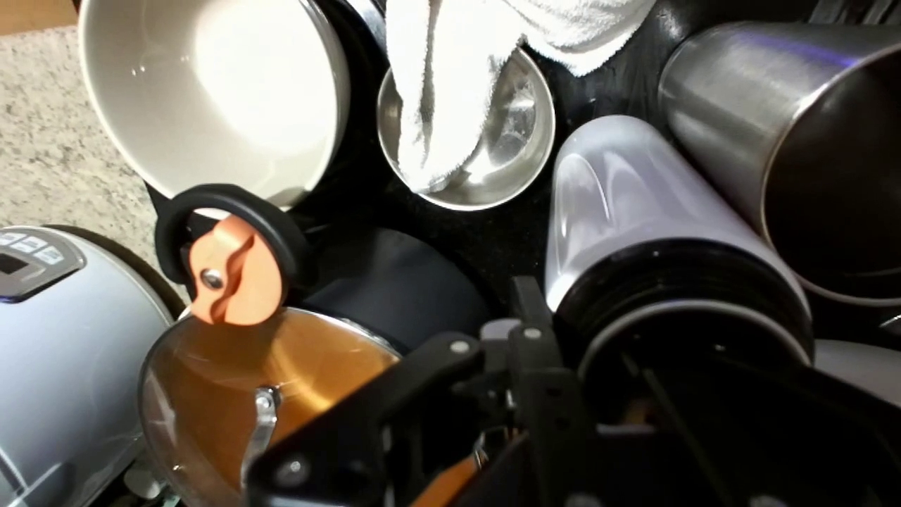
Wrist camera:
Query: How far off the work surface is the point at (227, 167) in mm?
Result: 69 millimeters
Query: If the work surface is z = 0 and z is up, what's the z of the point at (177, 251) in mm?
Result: 164 millimeters
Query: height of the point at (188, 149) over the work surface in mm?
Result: 80 millimeters
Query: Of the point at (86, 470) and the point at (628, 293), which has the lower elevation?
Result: the point at (86, 470)
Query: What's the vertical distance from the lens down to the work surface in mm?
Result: 351 millimeters
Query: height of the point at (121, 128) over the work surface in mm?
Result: 110 millimeters
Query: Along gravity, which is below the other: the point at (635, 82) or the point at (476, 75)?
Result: the point at (635, 82)
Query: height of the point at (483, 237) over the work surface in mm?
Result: 0 millimeters
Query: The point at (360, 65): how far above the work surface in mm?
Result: 26 millimeters
